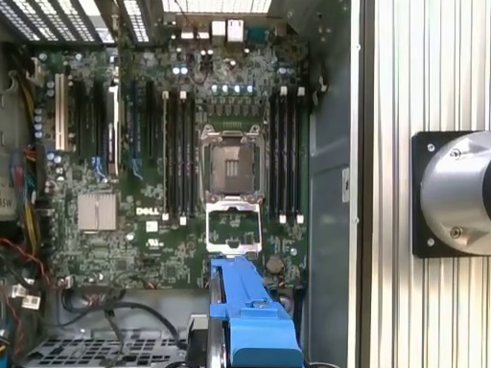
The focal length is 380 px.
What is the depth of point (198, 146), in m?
0.443
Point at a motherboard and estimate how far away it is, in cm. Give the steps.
Location: (175, 144)
Edge pixels: (45, 163), (307, 161)
Apparent size = sqrt((307 - 45)^2 + (163 - 161)^2) = 262 px
Actual size: about 30.6 cm
Distance = focal length * actual size / apparent size = 380 * 30.6 / 262 = 44.4 cm
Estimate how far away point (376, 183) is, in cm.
47.8
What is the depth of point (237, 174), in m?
0.446
